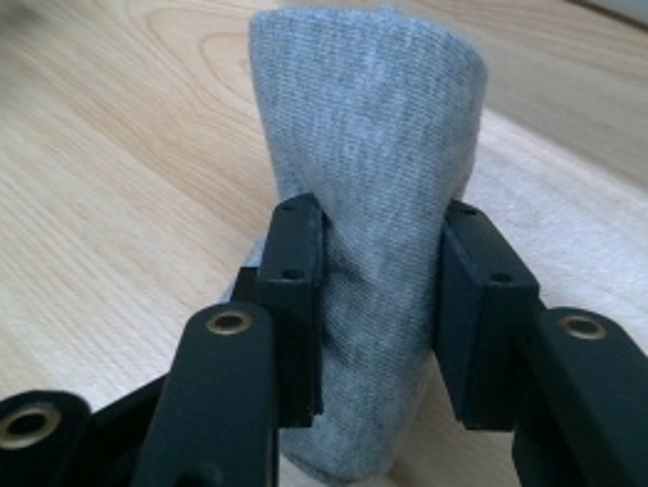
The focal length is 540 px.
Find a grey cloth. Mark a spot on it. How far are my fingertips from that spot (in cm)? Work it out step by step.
Where the fingertips would meet: pixel (372, 253), depth ≈ 11.2 cm
Grey cloth: pixel (369, 80), depth ≈ 8.1 cm
Ahead = object depth - fingertip depth = 8.1 - 11.2 = -3.1 cm
Right of the fingertips ≈ -0.3 cm
Down from the fingertips ≈ -2.8 cm
Total distance = sqrt(ahead^2 + right^2 + down^2) = sqrt((-3.1)^2 + (-0.3)^2 + (-2.8)^2) = 4.2 cm
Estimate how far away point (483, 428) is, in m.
0.078
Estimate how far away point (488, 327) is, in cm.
7.3
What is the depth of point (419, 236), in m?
0.087
